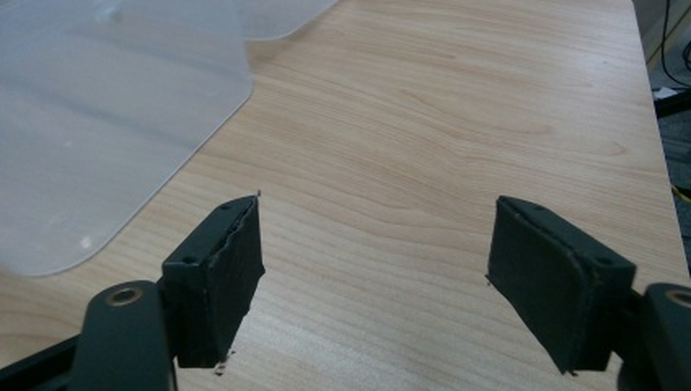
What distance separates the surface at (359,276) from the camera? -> Around 160 millimeters.
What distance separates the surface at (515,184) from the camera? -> Around 194 millimeters.
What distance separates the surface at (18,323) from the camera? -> Around 147 millimeters.
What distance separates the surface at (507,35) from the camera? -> Around 293 millimeters.
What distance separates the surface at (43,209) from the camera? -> Around 182 millimeters.
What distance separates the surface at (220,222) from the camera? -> Around 82 millimeters.
